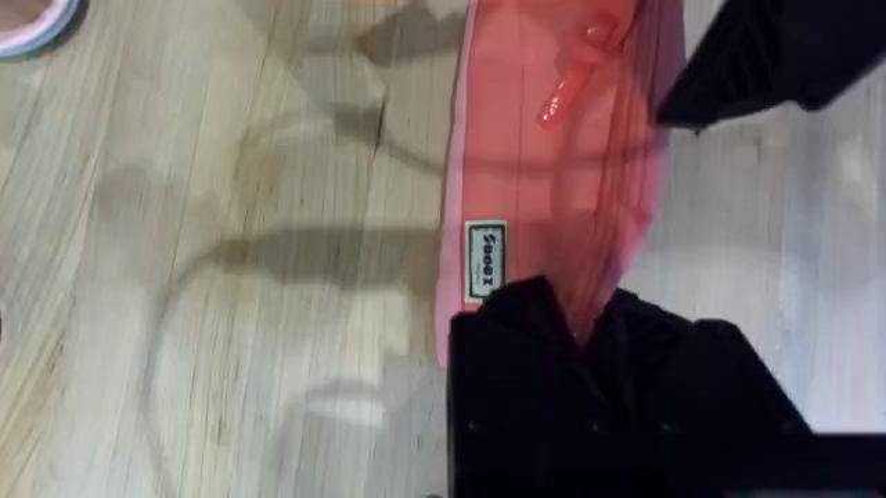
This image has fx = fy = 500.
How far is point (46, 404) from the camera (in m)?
0.24
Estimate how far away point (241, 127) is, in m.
0.26
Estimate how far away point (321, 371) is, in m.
0.26
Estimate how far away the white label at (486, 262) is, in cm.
21.8
